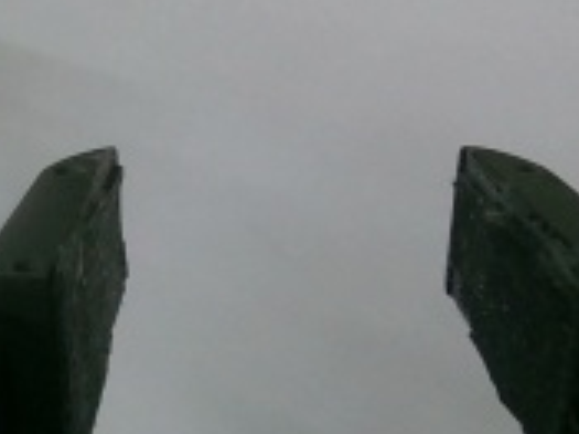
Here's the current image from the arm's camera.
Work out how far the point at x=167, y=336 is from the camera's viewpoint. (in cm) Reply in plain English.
Looks like 18.4 centimeters.
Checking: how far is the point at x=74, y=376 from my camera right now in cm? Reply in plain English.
Around 7.5 centimeters.
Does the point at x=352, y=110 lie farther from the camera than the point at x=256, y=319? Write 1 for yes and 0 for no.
1
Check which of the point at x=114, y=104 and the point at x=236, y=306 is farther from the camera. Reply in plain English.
The point at x=114, y=104, I'd say.
